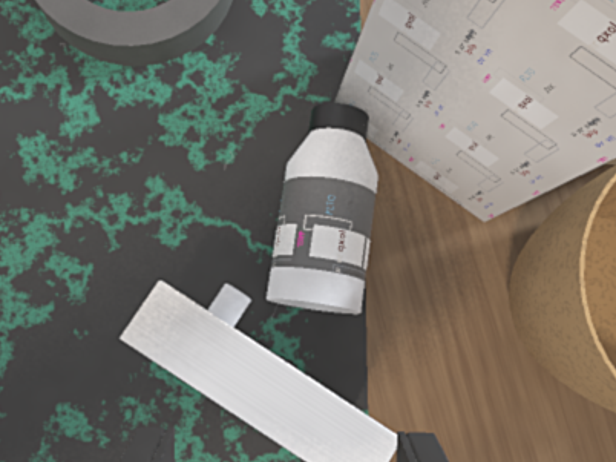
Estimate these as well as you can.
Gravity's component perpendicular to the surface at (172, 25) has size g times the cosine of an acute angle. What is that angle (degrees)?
1
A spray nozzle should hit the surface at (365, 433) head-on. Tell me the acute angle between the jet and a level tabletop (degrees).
90
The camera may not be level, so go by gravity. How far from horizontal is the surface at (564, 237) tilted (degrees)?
87
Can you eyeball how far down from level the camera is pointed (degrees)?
78
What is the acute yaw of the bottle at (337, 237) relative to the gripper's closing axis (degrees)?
82
